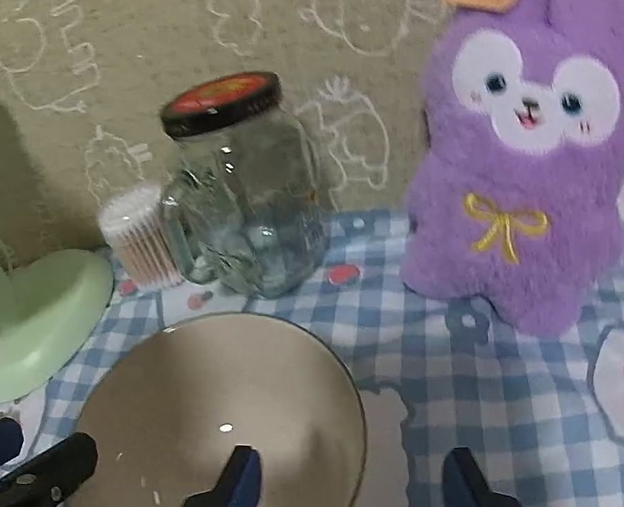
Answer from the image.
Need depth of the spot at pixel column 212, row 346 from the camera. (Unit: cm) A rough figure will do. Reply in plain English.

The spot at pixel column 212, row 346 appears at a camera distance of 19 centimeters.

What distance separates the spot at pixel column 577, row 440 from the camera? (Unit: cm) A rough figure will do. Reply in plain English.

Along the camera's viewing axis, the spot at pixel column 577, row 440 is 17 centimeters out.

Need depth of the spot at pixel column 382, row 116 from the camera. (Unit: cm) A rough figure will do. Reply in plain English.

The z-distance from the camera to the spot at pixel column 382, row 116 is 30 centimeters.

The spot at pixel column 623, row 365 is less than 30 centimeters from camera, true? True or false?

True.

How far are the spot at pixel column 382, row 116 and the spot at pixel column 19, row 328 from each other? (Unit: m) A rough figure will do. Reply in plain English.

The distance from the spot at pixel column 382, row 116 to the spot at pixel column 19, row 328 is 0.34 meters.

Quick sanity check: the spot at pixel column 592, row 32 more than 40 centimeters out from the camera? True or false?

False.

